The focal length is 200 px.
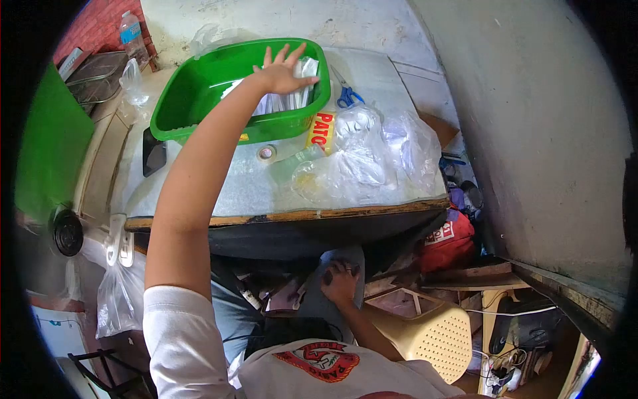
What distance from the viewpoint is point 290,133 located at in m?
0.41

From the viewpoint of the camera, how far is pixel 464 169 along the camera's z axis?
52.59 inches

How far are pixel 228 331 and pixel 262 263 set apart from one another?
21.58 inches

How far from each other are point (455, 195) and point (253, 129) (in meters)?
1.15

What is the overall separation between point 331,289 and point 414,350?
1.057ft

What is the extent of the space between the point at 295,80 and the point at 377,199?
0.28 meters

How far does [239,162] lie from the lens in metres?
0.41

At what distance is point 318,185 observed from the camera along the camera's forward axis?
39.2 centimetres

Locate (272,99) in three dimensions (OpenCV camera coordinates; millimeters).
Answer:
(-115, -215, 367)

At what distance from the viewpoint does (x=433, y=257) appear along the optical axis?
3.493 ft

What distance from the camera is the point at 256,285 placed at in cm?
94.0

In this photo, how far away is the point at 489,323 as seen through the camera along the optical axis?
53.4cm

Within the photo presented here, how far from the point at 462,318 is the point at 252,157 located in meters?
0.78

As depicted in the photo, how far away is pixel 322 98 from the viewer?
12.86 inches

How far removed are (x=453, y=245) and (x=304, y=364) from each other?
1.11 m

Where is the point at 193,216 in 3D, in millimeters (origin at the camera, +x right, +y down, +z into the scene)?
(-128, 12, 163)

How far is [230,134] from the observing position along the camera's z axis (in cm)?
20.9

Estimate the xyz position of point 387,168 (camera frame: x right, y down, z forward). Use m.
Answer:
(0.123, -0.074, 0.402)
